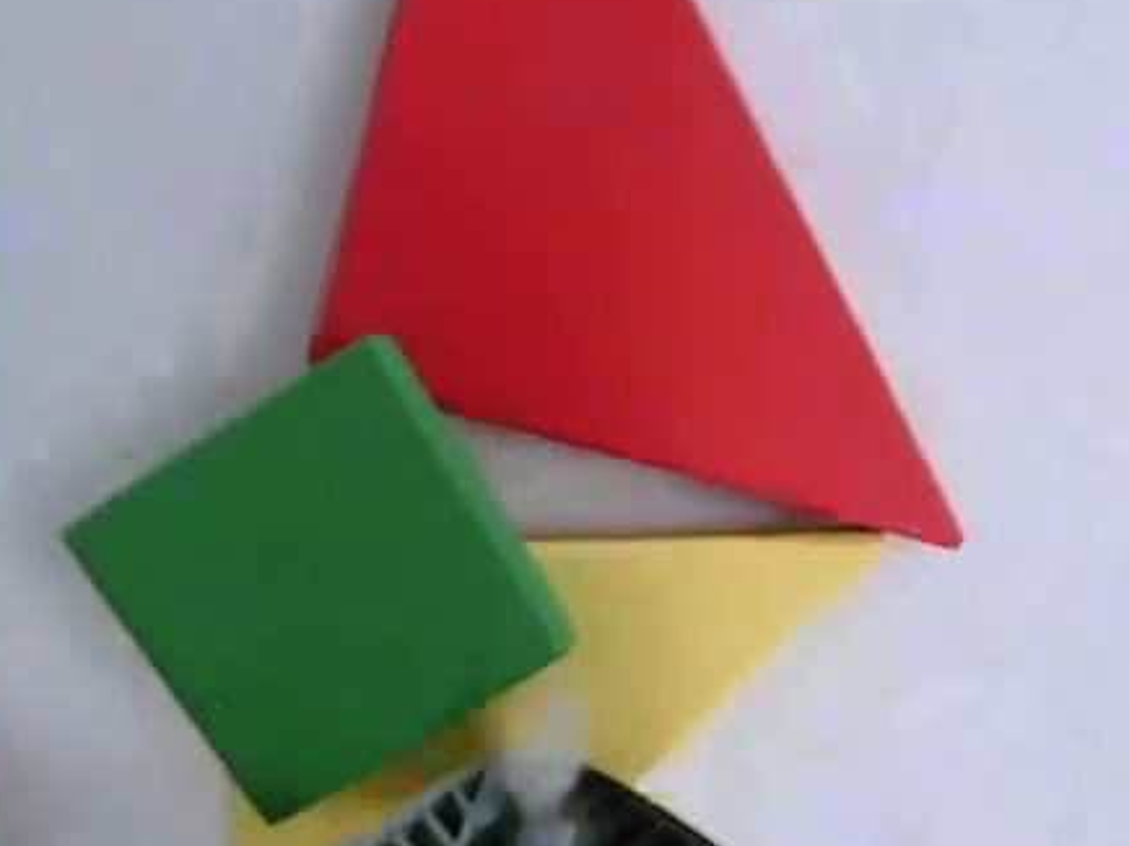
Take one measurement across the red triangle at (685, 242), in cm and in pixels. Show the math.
Real size ≈ 3.6 cm
Edge pixels: (626, 457), (732, 77)
Size in the image = √((732 - 626)² + (457 - 77)²) = 395 px
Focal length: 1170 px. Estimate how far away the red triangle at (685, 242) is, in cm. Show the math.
Distance = focal length · real size / size in the image = 1170 · 3.6 / 395 = 10.7 cm
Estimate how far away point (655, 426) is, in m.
0.114
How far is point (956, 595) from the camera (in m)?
0.124
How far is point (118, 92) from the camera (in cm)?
11.8
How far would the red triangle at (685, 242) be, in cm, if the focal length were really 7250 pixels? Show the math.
Distance = focal length · real size / size in the image = 7250 · 3.6 / 395 = 66.1 cm
